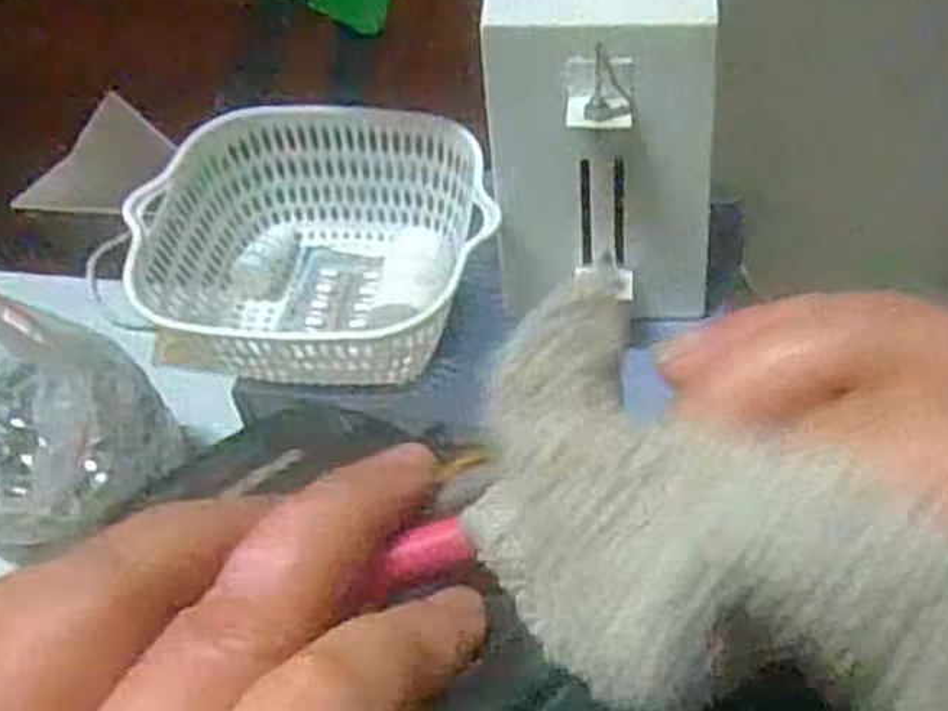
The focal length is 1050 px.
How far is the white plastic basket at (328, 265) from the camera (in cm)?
57.2
